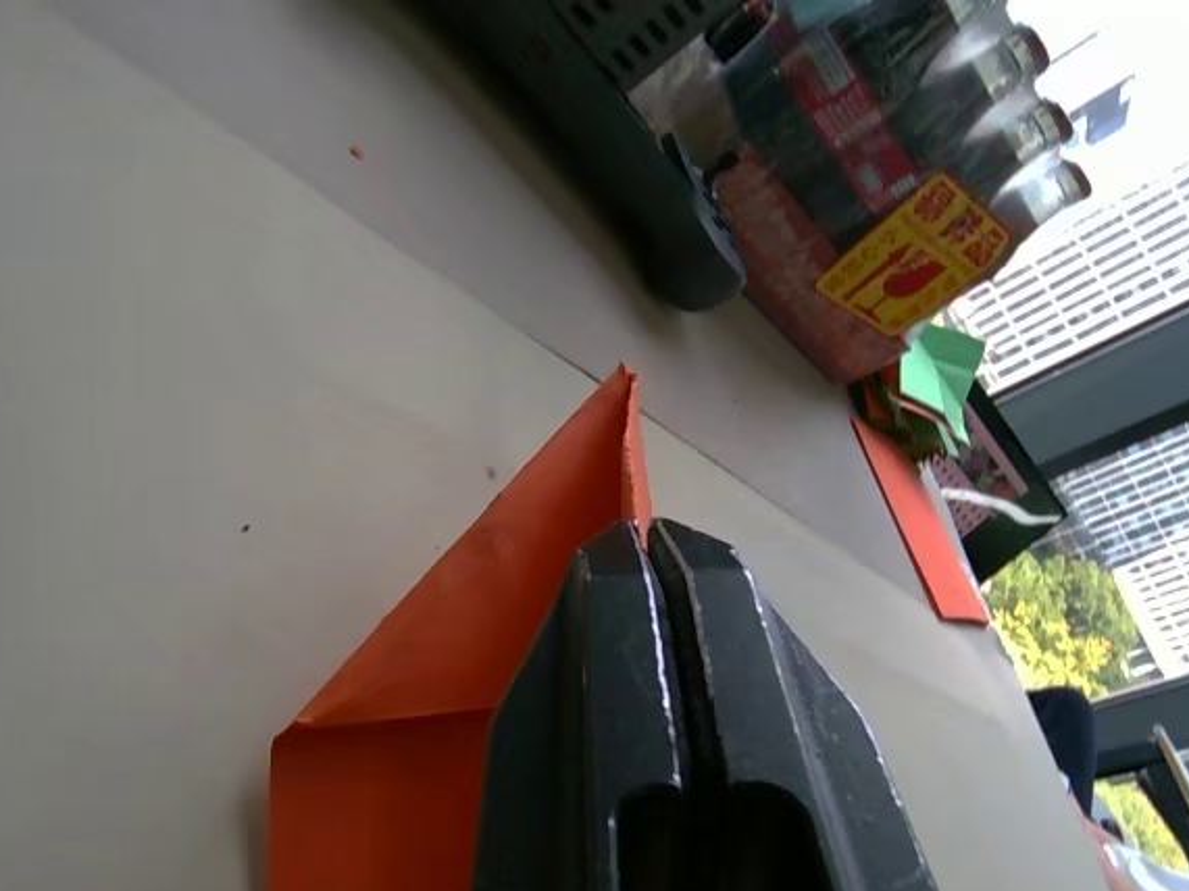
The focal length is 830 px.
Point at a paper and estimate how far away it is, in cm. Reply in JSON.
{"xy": [940, 588], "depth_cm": 51.9}
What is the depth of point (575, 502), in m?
0.128
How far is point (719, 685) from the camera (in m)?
0.066
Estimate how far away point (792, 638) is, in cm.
7.3
